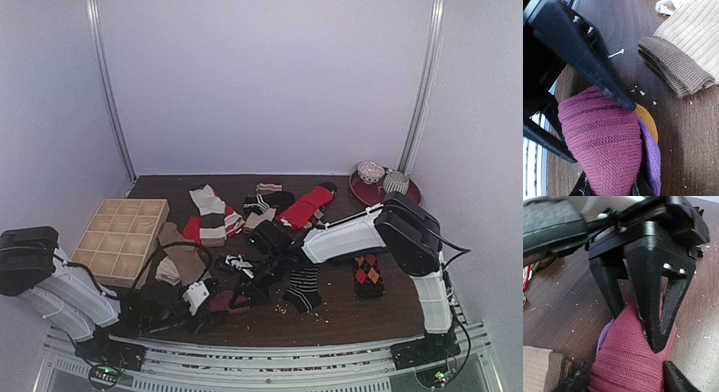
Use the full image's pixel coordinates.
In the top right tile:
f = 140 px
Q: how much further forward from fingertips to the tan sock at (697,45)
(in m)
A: About 0.036 metres.
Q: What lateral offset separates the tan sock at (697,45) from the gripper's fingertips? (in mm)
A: 69 millimetres right.
